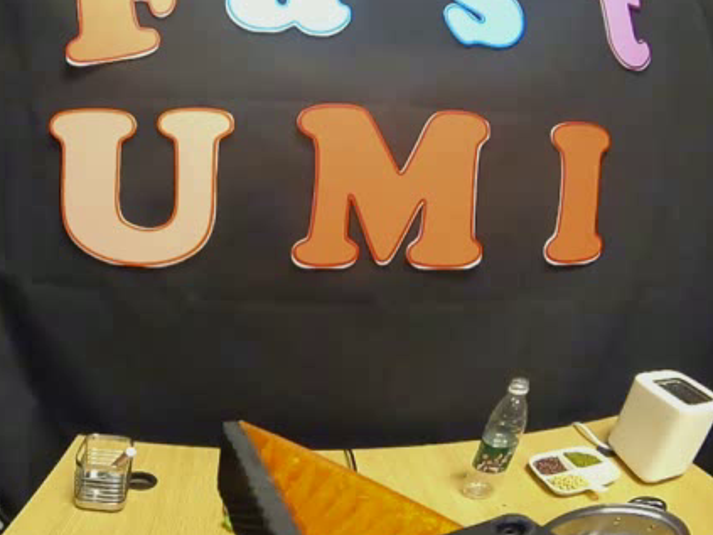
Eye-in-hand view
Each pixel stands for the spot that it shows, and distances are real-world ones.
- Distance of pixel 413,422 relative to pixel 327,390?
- 181 millimetres
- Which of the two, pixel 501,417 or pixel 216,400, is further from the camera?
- Pixel 216,400
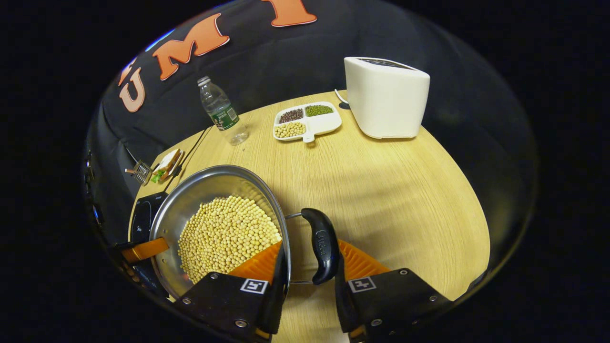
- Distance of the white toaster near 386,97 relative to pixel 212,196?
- 329 millimetres
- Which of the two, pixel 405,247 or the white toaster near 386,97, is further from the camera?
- The white toaster near 386,97
